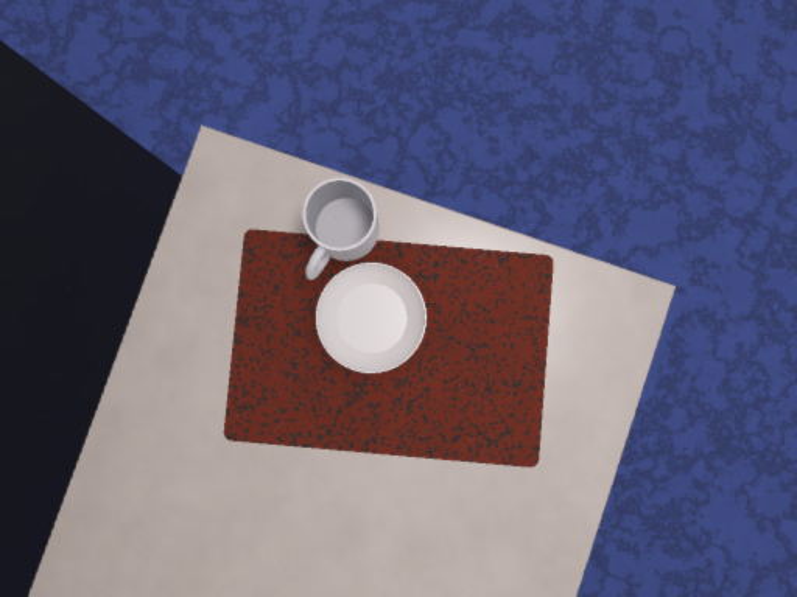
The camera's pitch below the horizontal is 87°.
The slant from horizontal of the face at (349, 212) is 0°.
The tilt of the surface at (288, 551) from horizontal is 0°.
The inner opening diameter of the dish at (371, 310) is 4.9 inches.
